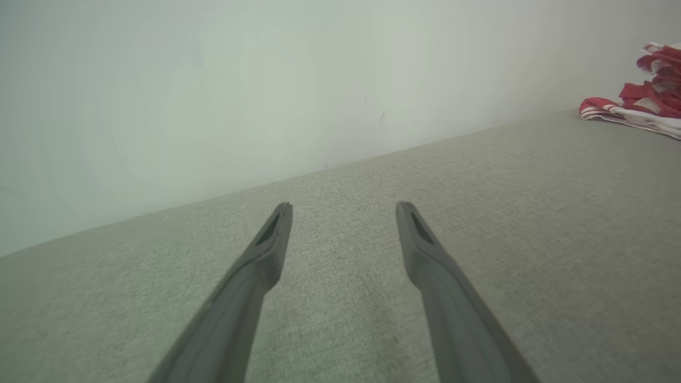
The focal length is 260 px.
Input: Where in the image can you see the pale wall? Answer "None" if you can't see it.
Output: <213, 79>
